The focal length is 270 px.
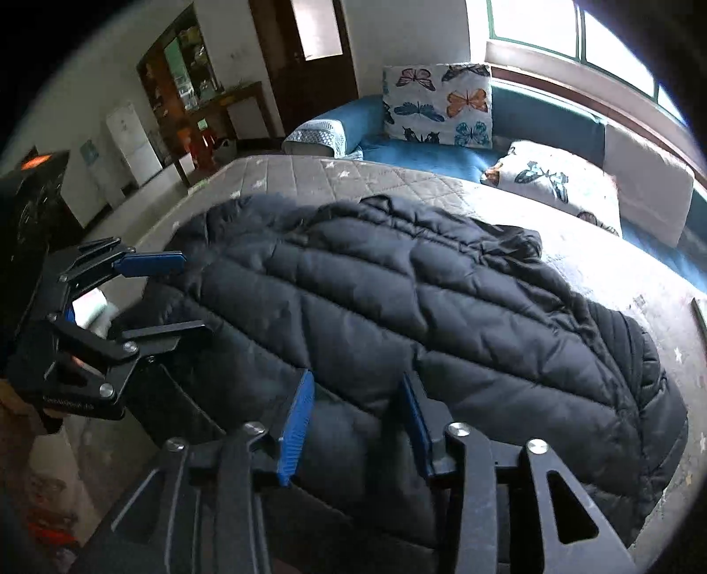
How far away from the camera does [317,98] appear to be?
5.621ft

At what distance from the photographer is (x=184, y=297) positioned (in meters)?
0.160

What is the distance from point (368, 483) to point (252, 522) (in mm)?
68

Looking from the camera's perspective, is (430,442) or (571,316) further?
(571,316)

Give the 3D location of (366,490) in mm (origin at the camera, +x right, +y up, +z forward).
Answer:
(5, -78, 95)

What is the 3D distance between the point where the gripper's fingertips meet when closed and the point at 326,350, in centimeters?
2.1

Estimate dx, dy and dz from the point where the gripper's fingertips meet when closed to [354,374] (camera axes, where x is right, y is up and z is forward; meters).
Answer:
(-0.002, 0.004, -0.003)

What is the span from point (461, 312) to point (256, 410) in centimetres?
11.3

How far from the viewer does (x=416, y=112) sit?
44.61 inches

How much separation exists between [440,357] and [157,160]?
163.76 inches

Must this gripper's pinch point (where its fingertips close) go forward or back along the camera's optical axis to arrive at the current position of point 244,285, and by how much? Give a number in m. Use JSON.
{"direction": "forward", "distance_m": 0.029}

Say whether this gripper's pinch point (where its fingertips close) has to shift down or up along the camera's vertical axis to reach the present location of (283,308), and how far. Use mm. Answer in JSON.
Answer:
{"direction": "up", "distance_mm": 34}

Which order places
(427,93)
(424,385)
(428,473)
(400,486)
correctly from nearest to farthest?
1. (428,473)
2. (400,486)
3. (424,385)
4. (427,93)

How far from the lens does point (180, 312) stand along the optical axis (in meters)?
0.154

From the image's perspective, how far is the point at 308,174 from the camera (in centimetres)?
38.9

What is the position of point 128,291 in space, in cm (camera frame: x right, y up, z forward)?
(-34.8, 1.9, 31.0)

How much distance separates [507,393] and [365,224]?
0.141m

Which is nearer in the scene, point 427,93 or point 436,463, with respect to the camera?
point 436,463

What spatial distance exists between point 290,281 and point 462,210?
223 mm

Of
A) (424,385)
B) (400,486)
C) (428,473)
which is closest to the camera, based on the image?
(428,473)

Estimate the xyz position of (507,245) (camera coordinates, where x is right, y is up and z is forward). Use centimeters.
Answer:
(10.7, 4.1, 16.9)

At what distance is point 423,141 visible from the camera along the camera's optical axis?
46.58 inches

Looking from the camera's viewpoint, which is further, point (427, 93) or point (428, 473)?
point (427, 93)

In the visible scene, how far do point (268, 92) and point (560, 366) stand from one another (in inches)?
108.80

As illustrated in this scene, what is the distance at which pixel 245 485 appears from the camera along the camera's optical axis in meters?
0.051

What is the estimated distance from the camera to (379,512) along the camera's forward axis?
89 millimetres

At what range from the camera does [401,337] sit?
0.439 ft
